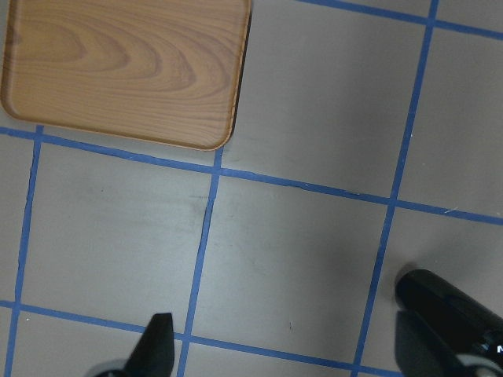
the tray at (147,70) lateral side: left
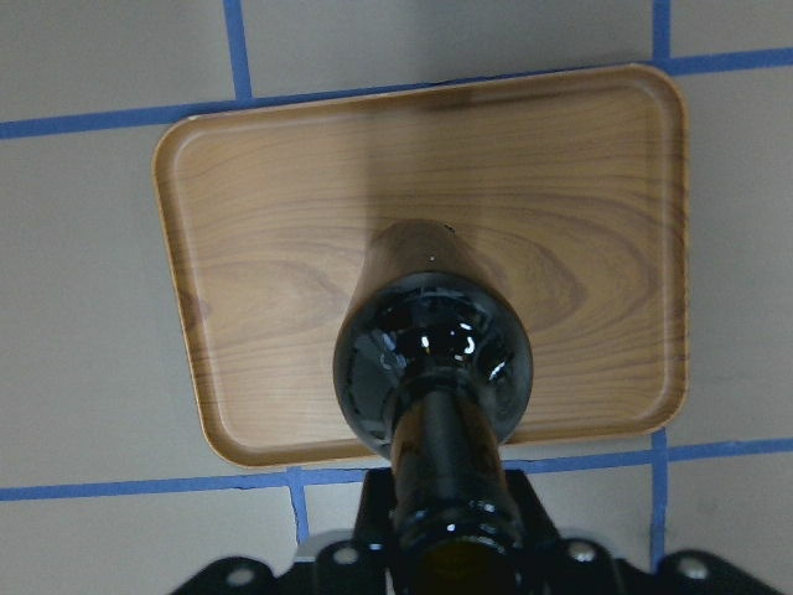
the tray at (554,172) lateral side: right
